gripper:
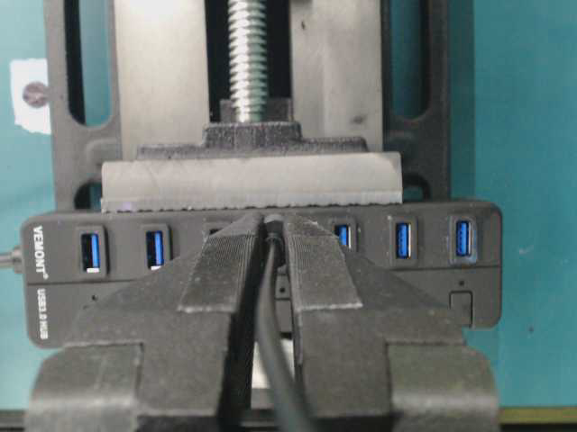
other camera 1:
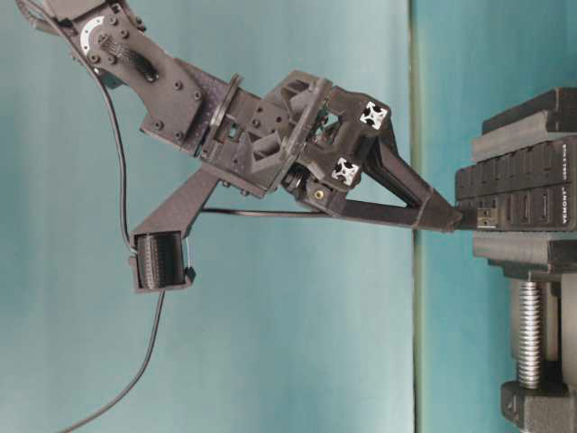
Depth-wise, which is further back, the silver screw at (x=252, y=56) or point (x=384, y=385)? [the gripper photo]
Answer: The silver screw at (x=252, y=56).
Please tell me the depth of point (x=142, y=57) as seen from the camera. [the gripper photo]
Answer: Approximately 198 mm.
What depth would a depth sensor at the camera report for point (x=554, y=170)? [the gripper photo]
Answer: Approximately 254 mm.
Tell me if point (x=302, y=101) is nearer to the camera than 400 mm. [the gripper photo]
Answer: Yes.
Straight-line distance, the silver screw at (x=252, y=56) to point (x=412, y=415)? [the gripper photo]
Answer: Approximately 137 mm.
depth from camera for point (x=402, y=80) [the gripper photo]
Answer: Approximately 245 mm.
